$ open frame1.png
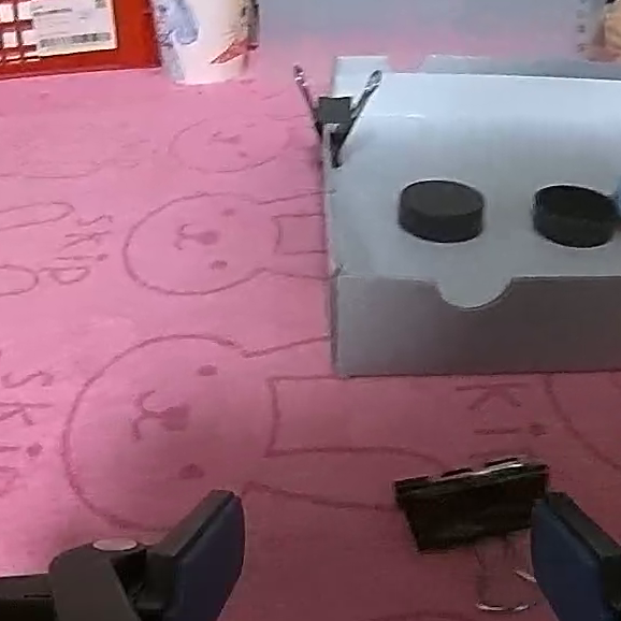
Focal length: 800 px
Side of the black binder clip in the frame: right.
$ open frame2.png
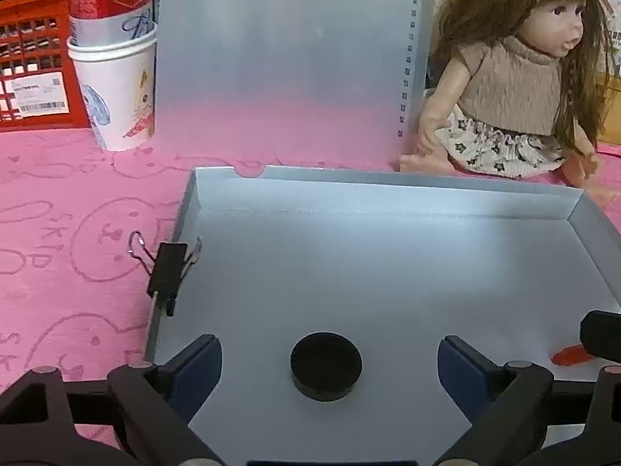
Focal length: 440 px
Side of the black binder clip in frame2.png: left.
